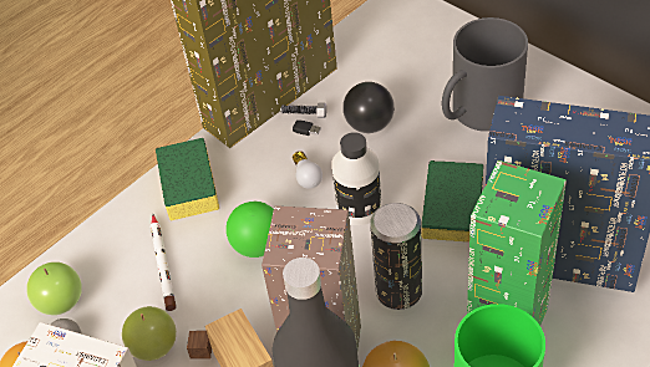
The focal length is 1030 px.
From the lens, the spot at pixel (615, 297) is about 115 centimetres away.
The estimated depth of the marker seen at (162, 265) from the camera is 121 centimetres.
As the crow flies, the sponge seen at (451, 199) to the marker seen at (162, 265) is 35 centimetres.
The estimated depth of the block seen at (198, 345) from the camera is 113 centimetres.
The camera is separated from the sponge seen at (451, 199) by 122 centimetres.
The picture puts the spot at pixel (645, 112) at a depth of 132 centimetres.
